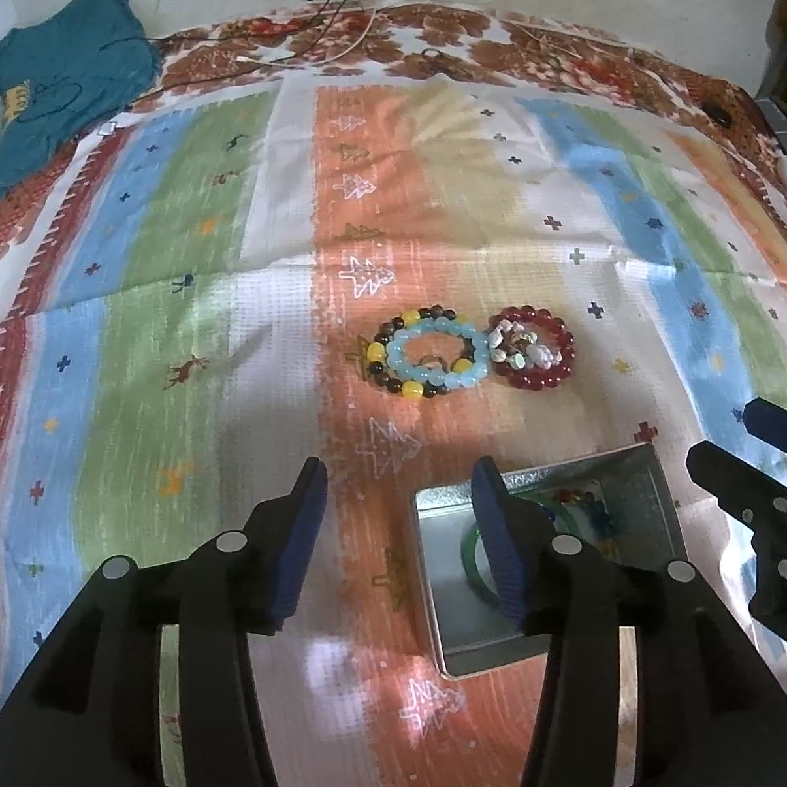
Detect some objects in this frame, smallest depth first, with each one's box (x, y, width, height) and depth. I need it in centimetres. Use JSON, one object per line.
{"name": "silver metal tray", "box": [410, 443, 275, 236], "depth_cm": 21.3}
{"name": "green bangle", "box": [460, 493, 121, 114], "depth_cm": 21.6}
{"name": "dark bead bracelet", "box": [366, 304, 123, 94], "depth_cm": 26.6}
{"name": "dark red bead bracelet", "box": [489, 304, 86, 87], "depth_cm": 29.3}

